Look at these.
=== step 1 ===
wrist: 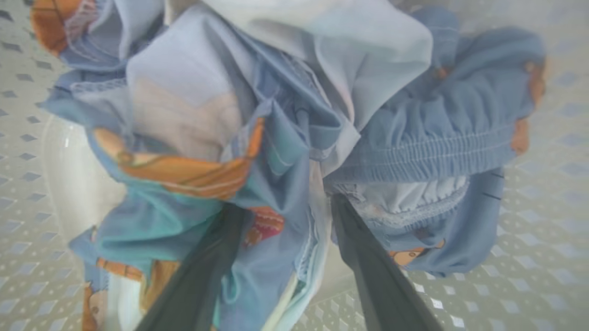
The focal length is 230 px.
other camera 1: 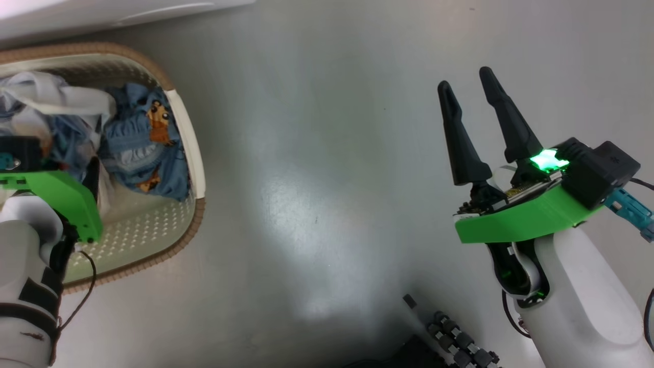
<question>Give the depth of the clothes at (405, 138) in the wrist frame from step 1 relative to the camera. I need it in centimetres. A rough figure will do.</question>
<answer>9</answer>
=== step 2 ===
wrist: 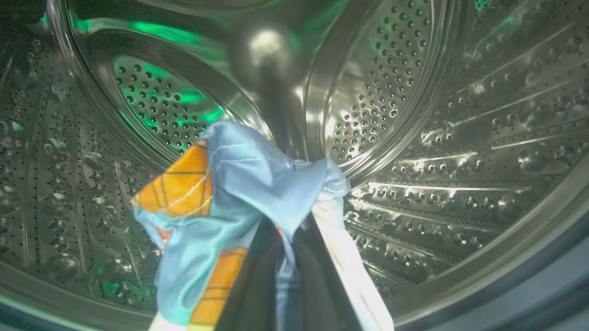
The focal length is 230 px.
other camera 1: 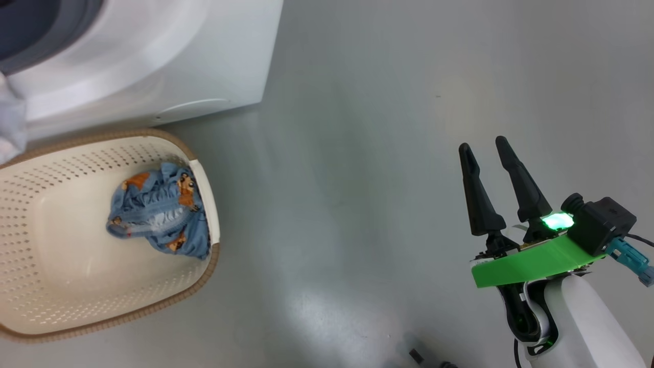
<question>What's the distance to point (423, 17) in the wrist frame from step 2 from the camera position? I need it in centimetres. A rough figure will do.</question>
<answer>27</answer>
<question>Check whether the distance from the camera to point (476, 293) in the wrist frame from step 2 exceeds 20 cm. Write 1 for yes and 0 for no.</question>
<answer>0</answer>
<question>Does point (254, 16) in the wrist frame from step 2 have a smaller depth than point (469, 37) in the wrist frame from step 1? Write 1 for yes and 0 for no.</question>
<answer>0</answer>
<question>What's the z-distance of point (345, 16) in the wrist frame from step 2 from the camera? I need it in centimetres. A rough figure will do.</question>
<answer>27</answer>
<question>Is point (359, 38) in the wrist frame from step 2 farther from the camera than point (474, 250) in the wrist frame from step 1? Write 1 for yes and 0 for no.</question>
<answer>1</answer>
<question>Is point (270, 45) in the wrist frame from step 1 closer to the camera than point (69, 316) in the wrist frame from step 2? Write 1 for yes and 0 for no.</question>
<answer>1</answer>
